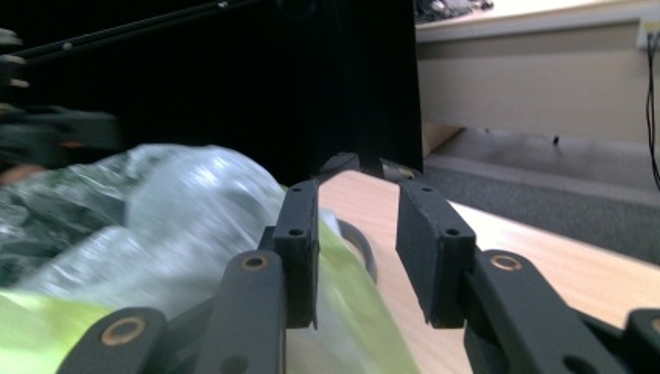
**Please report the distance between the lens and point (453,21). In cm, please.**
roughly 151.1 cm

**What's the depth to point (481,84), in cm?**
roughly 151.7 cm

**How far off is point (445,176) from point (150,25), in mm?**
roughly 1468 mm

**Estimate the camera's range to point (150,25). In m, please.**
roughly 1.106 m

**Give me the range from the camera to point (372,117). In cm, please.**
roughly 168.1 cm

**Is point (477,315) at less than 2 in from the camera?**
no

